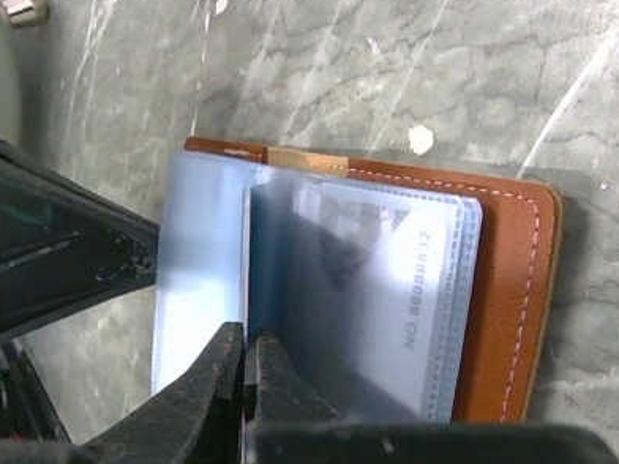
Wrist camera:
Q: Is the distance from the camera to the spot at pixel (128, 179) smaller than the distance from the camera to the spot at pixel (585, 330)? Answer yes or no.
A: No.
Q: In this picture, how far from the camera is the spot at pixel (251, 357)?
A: Around 0.120 m.
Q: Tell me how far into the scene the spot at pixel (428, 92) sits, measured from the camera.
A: It's 0.144 m away.
